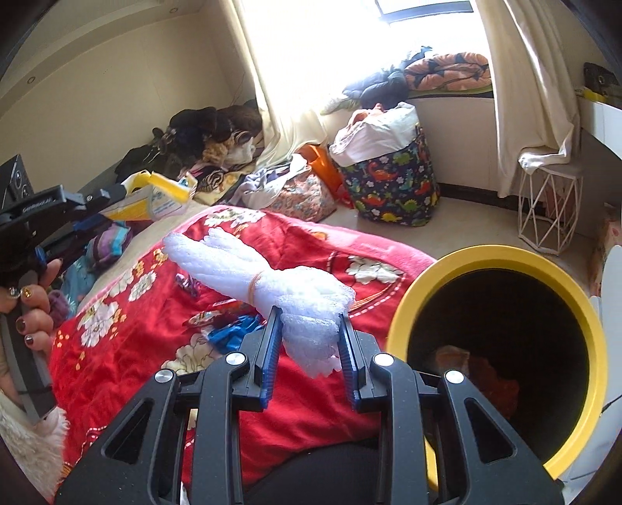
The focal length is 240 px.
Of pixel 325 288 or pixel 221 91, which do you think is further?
pixel 221 91

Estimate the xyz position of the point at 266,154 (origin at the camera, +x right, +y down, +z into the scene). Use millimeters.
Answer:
(-321, -762, 1669)

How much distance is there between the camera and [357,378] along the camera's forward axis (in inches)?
2.81

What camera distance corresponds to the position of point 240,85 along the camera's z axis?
187.0cm

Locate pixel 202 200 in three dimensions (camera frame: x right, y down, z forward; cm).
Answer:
(-76.8, -39.5, 156.9)

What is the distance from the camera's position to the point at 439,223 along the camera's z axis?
3.779 ft

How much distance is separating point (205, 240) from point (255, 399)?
145mm

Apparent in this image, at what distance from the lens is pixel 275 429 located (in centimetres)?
18.7

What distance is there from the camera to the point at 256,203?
4.670 feet

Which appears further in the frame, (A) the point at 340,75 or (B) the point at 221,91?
(B) the point at 221,91

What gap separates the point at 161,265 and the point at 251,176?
3.514 ft

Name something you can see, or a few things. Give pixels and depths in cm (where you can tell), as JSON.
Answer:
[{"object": "bag", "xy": [156, 194], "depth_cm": 15.6}, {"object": "white wire basket", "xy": [548, 210]}, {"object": "white foam net sleeve", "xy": [249, 268]}, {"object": "yellow-rimmed bin", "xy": [502, 258], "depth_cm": 21.2}]

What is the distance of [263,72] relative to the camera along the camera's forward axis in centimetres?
135.0

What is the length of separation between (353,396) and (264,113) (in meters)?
2.060

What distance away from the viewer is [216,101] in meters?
2.083

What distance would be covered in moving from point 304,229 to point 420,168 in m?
0.920

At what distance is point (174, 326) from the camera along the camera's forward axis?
328 millimetres

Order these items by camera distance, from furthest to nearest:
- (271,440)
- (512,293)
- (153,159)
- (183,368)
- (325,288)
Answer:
1. (153,159)
2. (183,368)
3. (512,293)
4. (271,440)
5. (325,288)
